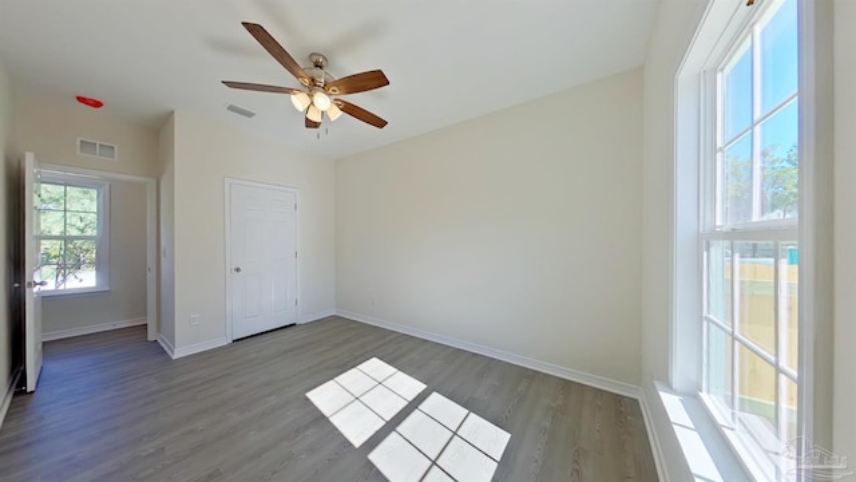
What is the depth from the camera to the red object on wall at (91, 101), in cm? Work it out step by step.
Opposite edges: (75, 98), (104, 106)
True span across the line of sight ≈ 29.3 cm
Span in the image = sqrt((104 - 75)^2 + (106 - 98)^2) = 30 px
Focal length ≈ 280 px
Depth = focal length * true span / span in the image = 280 * 29.3 / 30 = 273.5 cm
